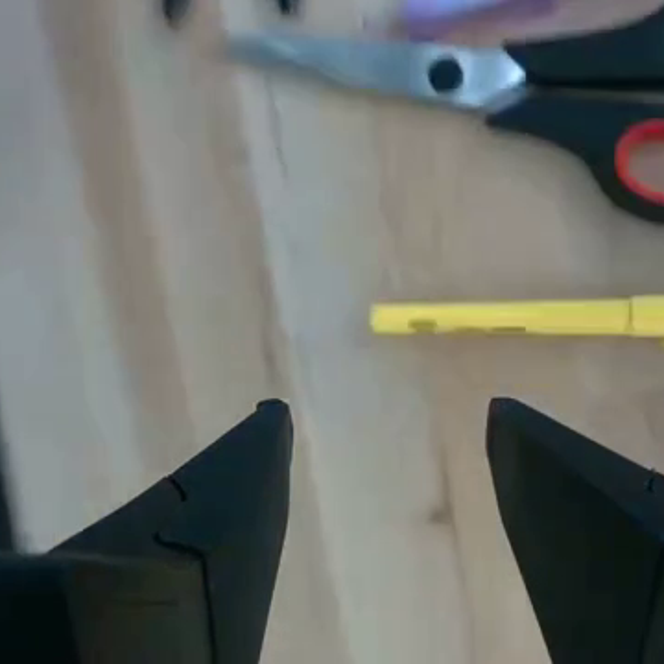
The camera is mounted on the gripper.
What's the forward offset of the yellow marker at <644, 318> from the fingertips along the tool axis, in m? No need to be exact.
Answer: 0.05 meters
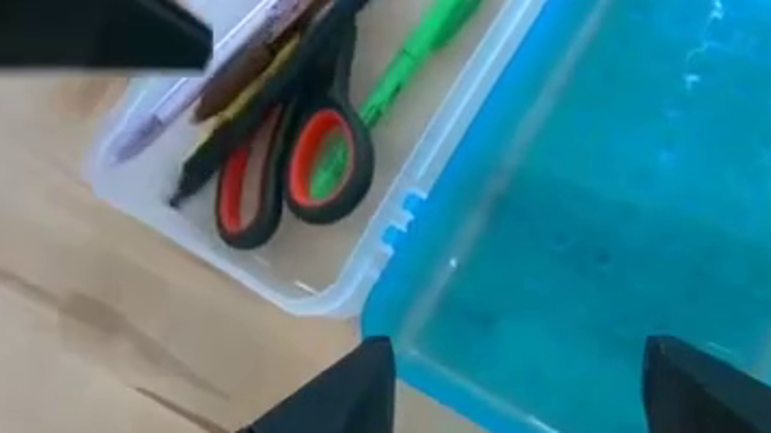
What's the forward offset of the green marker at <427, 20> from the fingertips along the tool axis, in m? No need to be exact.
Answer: 0.21 meters
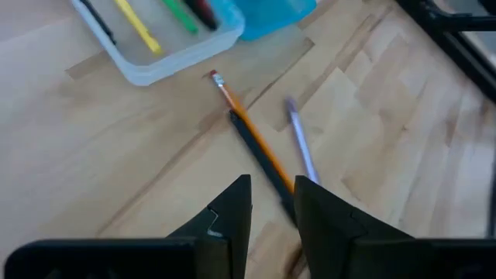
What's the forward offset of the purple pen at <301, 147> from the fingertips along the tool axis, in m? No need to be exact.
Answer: 0.17 meters
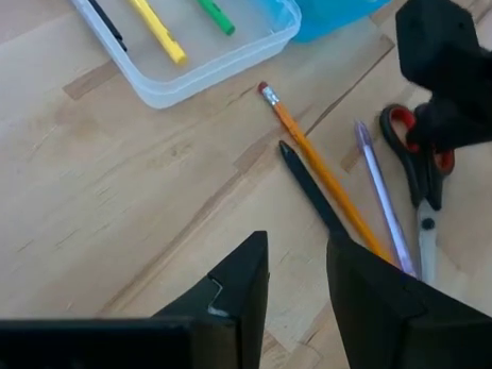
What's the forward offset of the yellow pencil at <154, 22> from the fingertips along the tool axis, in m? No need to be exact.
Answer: 0.18 meters
